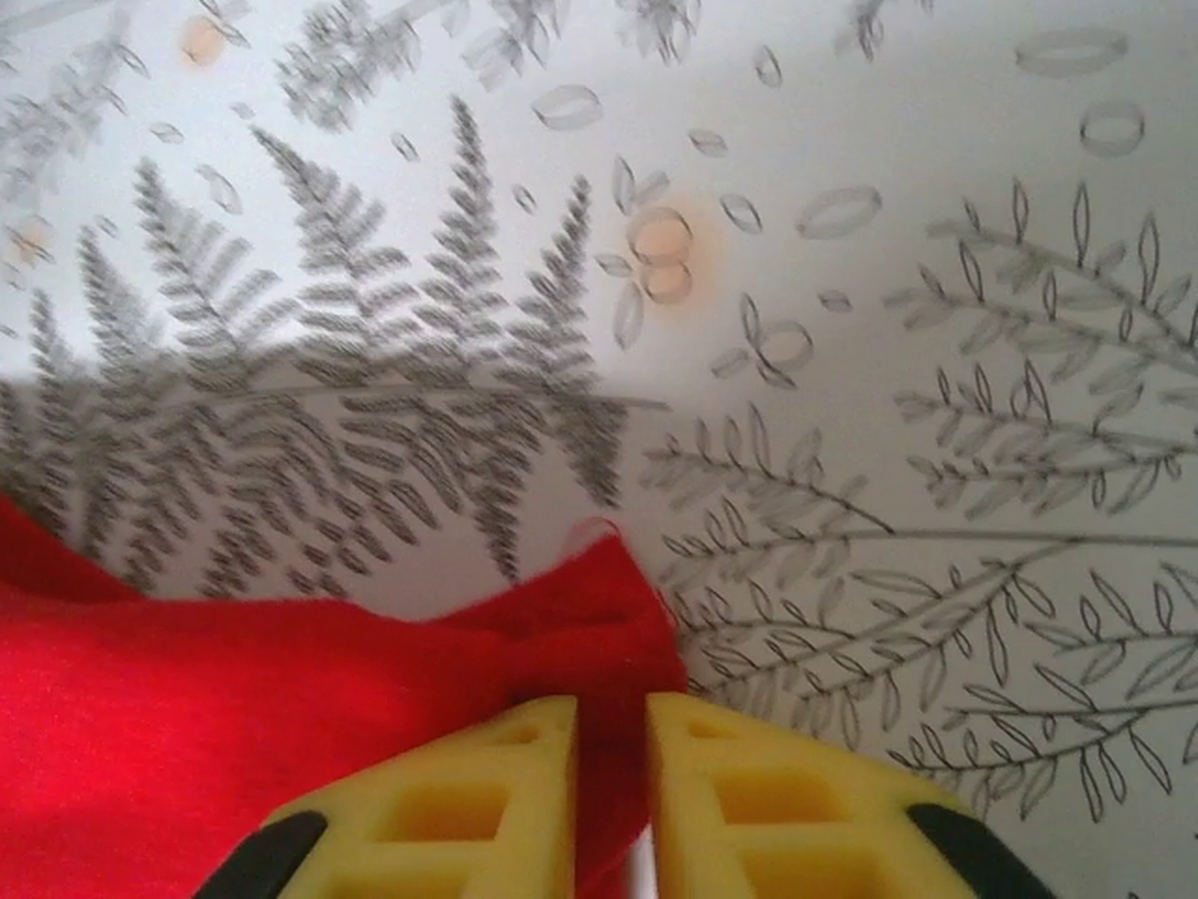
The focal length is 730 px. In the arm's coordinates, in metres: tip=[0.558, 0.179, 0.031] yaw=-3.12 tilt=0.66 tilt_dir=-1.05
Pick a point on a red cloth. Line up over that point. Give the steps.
Red cloth: at (160, 722)
Going straight down, the gripper lands at: (620, 723)
Error right in the picture: about -0.061 m
Error up in the picture: about 0.000 m
Picture right, in the arm's axes = (cos(yaw), sin(yaw)) = (cos(-3.12), sin(-3.12)) = (-1.000, -0.022)
Picture up, in the arm's axes = (-sin(yaw), cos(yaw)) = (0.022, -1.000)
Move = error right * picture right + error up * picture up = -0.061 * (-1.000, -0.022) + 0.000 * (0.022, -1.000) = (0.061, 0.001) m
Goal = tip + move = (0.558, 0.179) + (0.061, 0.001) = (0.619, 0.180) m
Length of the move = sqrt(0.061^2 + 0.001^2) = 0.061 m
Already lined up (within 0.02 m)? 0.061 >= 0.02, so no
